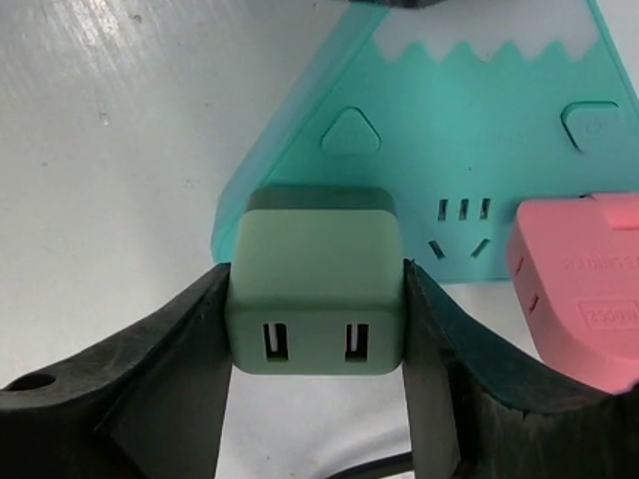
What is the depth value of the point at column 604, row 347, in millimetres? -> That's 125 millimetres.
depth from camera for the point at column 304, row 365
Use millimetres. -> About 140 millimetres.
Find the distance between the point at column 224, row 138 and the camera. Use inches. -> It's roughly 7.6 inches from the lens.
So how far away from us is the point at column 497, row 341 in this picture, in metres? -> About 0.093 metres from the camera.
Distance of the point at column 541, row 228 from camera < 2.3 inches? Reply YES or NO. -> NO.
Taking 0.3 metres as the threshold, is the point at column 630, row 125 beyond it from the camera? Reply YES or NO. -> NO.
